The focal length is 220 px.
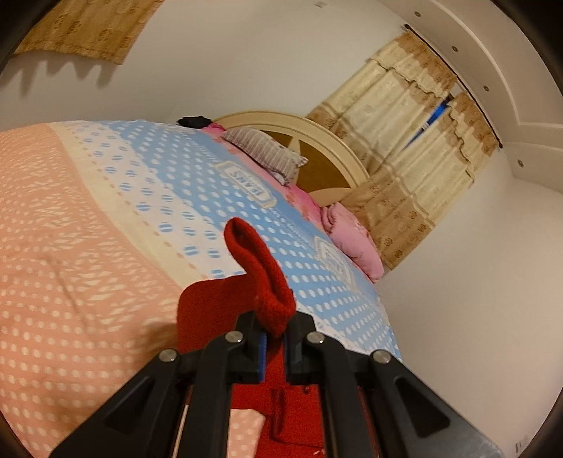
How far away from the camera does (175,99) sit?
1.476 metres

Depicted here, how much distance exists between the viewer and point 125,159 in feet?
1.305

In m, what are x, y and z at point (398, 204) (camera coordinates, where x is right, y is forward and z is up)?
(1.032, 1.580, 0.313)

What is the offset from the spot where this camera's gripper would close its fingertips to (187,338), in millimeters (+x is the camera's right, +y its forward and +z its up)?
(-68, 15, -40)

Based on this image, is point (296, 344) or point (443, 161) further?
point (443, 161)

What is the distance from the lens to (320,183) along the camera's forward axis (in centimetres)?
164.2

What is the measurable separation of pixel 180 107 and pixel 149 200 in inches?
68.75

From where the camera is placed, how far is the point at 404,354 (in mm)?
1485

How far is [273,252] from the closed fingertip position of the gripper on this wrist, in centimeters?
49.0

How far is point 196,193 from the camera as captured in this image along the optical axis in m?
0.539

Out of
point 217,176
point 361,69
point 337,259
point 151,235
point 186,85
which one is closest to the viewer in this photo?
point 151,235

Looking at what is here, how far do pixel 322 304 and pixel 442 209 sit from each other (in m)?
1.742

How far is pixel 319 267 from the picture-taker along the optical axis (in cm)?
79.3

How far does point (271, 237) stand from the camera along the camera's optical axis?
0.680 m

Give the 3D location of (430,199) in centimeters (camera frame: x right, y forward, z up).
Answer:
(136.9, 152.0, 37.3)

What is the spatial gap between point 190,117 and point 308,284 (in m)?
1.598

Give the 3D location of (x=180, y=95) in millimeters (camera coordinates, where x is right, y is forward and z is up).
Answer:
(-855, 1474, 1315)

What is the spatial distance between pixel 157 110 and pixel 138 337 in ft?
6.309

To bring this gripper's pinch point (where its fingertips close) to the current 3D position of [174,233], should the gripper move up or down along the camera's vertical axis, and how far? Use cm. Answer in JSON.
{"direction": "up", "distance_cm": 5.1}

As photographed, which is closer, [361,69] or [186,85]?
[361,69]

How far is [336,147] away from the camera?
152.1 centimetres

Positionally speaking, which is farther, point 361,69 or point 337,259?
point 361,69

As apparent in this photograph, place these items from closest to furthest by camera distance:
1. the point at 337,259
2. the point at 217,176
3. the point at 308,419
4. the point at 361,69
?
the point at 308,419
the point at 217,176
the point at 337,259
the point at 361,69

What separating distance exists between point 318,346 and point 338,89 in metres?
1.857

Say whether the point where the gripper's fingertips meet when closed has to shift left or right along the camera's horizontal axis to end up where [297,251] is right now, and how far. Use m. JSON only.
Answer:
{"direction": "right", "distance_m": 0.078}

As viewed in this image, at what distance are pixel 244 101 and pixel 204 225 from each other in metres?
1.531

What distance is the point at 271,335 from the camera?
89 millimetres
